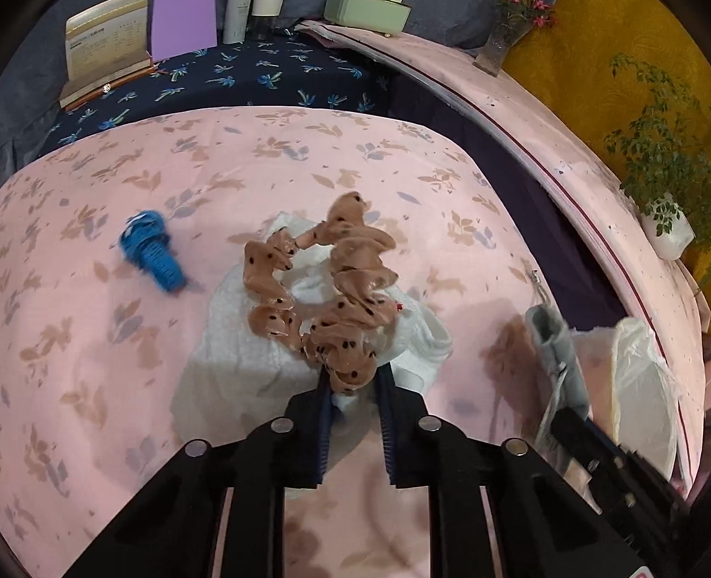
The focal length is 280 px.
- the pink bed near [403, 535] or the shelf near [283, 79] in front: The pink bed.
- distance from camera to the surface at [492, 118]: 13 in.
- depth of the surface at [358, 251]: 4 in.
